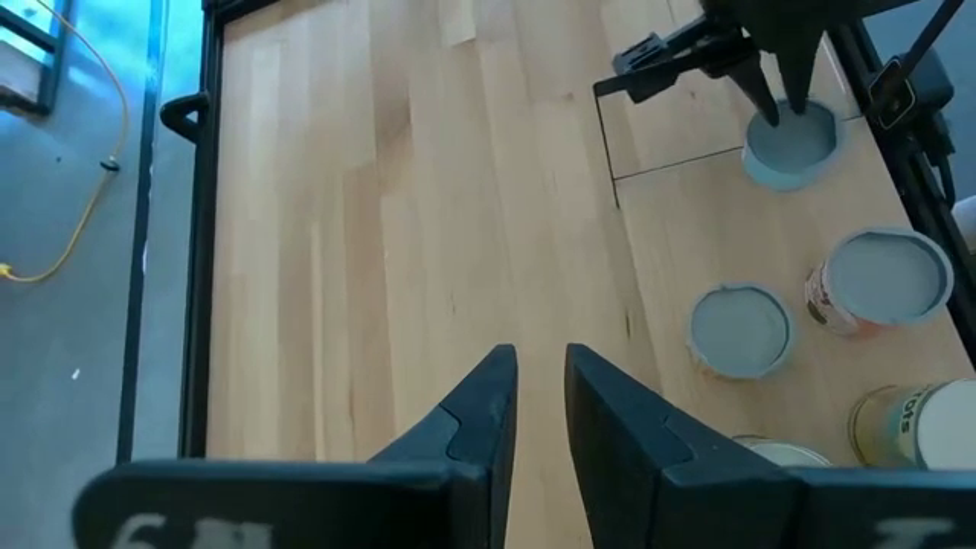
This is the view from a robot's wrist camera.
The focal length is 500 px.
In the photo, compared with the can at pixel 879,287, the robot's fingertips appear lower.
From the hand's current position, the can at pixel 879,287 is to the right.
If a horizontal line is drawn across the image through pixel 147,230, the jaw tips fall below it.
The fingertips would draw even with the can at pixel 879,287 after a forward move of 19.2cm.
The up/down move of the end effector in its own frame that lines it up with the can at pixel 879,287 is 5.5cm down.
